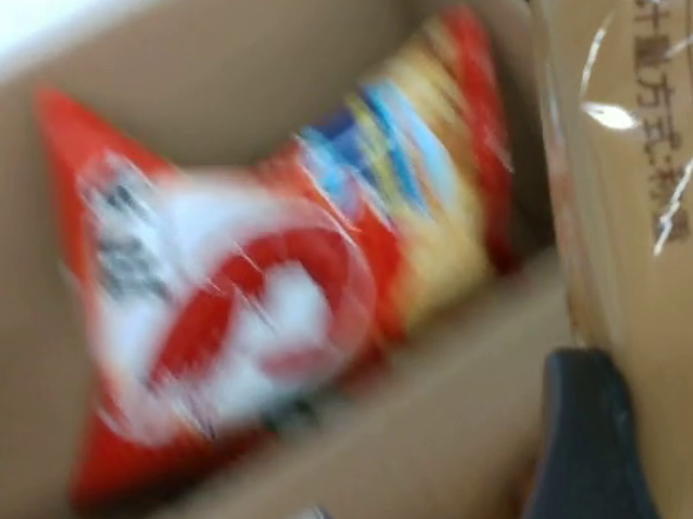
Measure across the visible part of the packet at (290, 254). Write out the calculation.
Real size ≈ 15.9 cm
Edge pixels: (80, 296), (507, 211)
Size in pixels = sqrt((507 - 80)^2 + (296 - 211)^2) = 435 px
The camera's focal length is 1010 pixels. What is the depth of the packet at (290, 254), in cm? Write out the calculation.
Depth = focal length * real size / size in pixels = 1010 * 15.9 / 435 = 36.9 cm
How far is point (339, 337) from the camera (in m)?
0.36
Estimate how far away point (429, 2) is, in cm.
42.6
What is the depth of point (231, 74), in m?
0.43
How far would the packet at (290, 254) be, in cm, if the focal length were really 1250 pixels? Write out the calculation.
Depth = focal length * real size / size in pixels = 1250 * 15.9 / 435 = 45.7 cm
